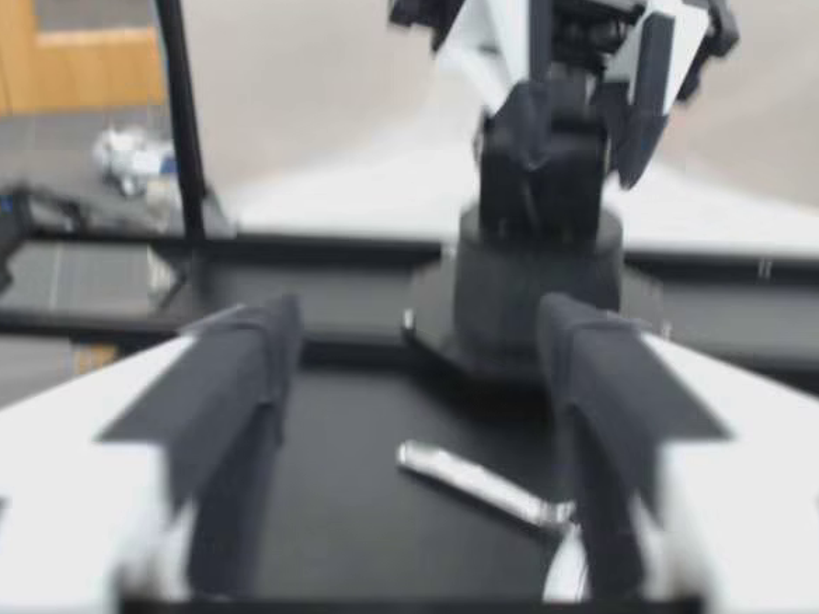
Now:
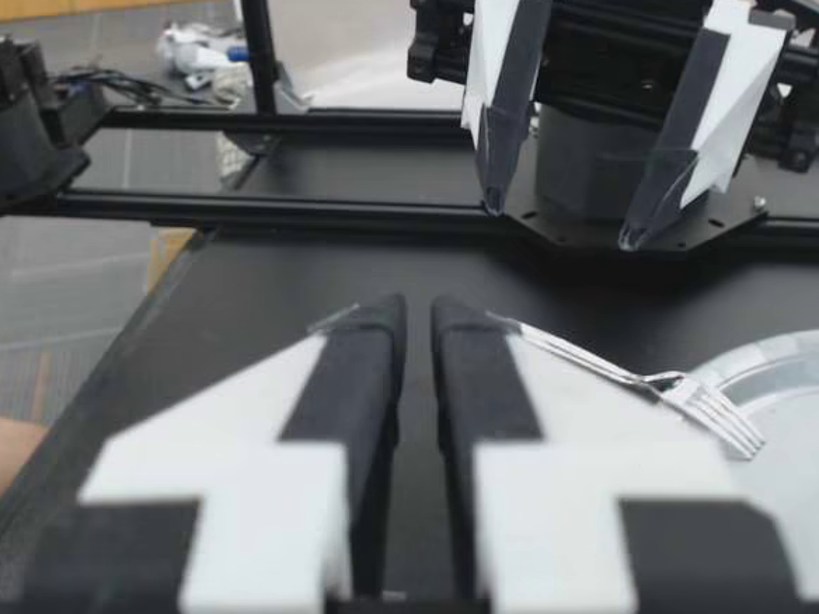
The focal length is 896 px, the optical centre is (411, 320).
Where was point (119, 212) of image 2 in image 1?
[41, 330]
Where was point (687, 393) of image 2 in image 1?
hidden
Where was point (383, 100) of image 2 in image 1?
[310, 220]
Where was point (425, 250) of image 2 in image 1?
[346, 372]
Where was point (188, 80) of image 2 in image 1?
[123, 186]
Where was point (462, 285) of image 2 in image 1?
[380, 408]
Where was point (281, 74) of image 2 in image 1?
[209, 191]
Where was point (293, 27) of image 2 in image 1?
[223, 150]
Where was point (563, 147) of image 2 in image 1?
[478, 276]
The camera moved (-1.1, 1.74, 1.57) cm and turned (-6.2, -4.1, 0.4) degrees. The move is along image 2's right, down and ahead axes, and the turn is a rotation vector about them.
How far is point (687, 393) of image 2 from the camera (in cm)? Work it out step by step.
Same point in image 1: hidden, so can't triangulate
Depth by eye ~ 49.1 cm
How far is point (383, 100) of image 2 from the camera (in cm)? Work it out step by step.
Same point in image 1: (310, 220)
Lens distortion: small
Without the rotation = (310, 220) rotated by (6.2, 4.1, -0.4) degrees = (372, 122)
Disparity in y = 122 - 100 = 22 px
Pixels from centre = 122 - 320 = -198 px
Depth = (focal length * move down - pixels from centre * move ahead) / disparity = (896 * 1.74 - (-198) * 1.57) / 22 = (1559.04 - (-310.86)) / 22 = 1869.9 / 22 = 85.0 cm
